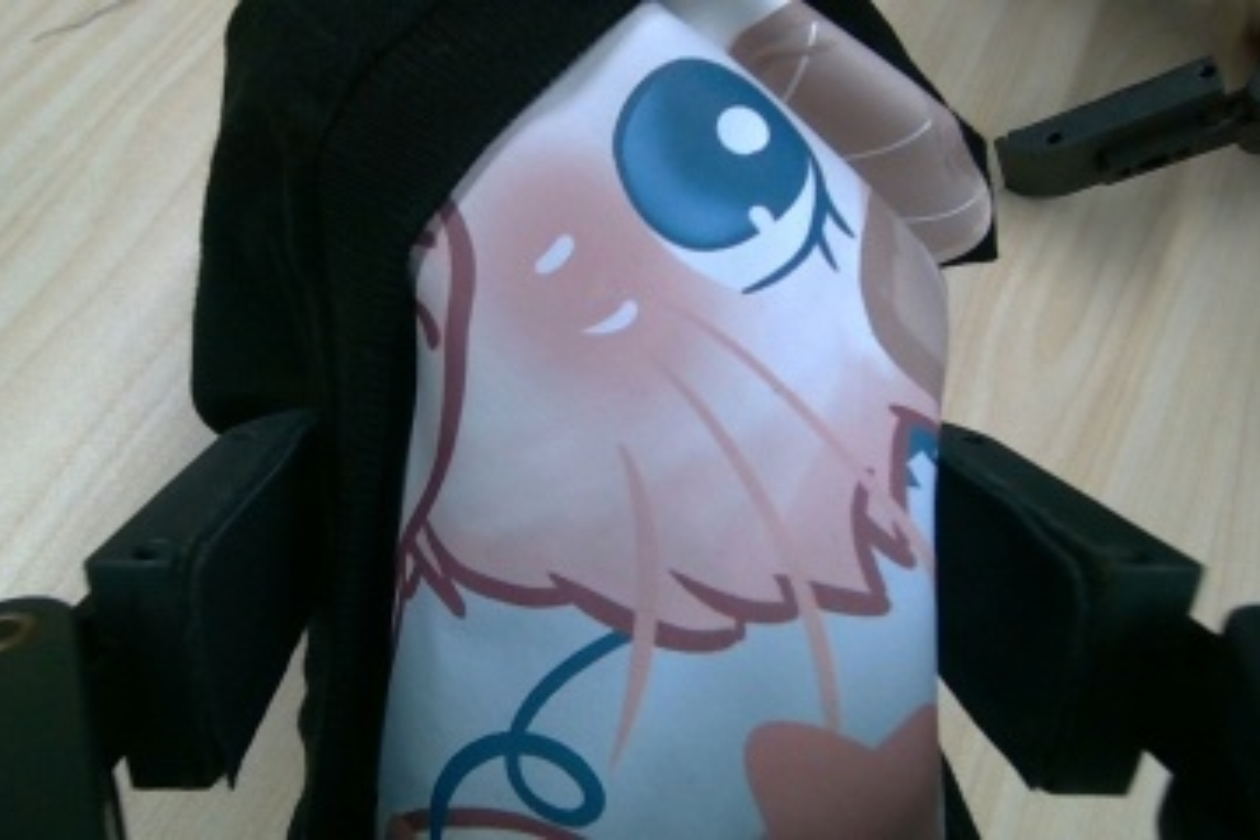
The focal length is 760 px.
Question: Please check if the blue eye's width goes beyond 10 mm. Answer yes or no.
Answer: Yes.

